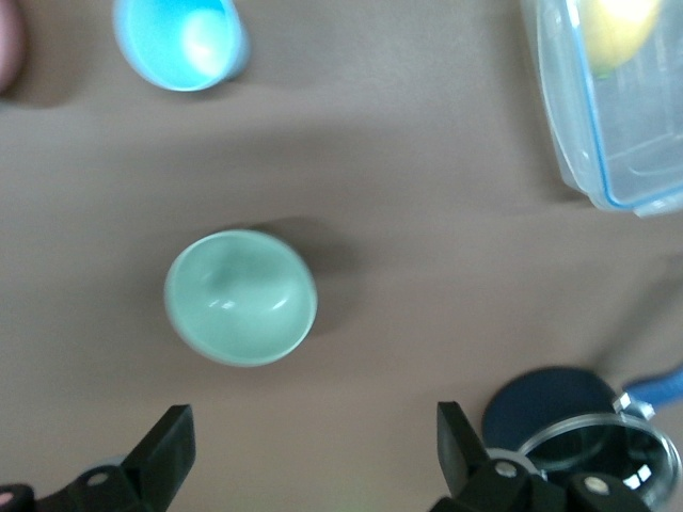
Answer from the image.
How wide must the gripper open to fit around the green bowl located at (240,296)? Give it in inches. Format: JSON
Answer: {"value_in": 5.6}
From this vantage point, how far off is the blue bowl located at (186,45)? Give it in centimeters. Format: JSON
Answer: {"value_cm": 34.5}
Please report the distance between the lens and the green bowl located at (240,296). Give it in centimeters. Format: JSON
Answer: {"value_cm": 41.9}
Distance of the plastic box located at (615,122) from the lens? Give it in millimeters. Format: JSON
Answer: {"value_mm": 353}
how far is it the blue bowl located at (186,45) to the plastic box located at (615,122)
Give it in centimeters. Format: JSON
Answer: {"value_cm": 37.2}
